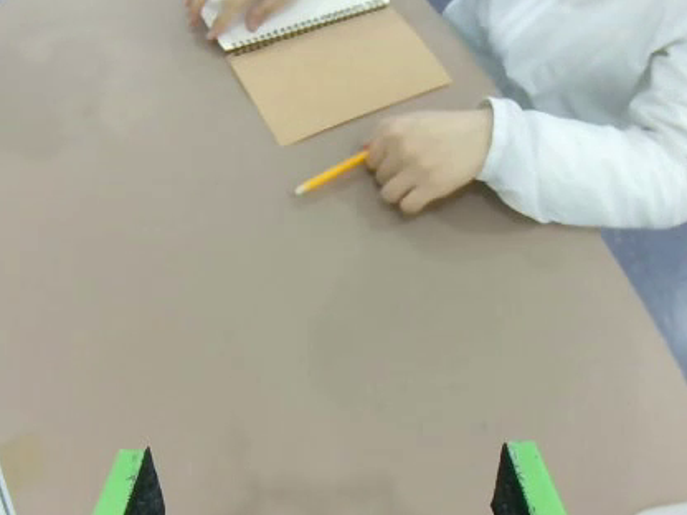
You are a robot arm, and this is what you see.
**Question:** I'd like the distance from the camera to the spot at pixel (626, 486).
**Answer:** 45.7 centimeters

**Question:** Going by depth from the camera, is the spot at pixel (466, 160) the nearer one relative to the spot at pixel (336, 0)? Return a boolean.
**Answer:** true

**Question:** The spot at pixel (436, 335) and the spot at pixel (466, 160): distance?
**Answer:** 15.4 centimeters

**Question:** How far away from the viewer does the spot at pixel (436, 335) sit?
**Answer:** 50.7 centimeters

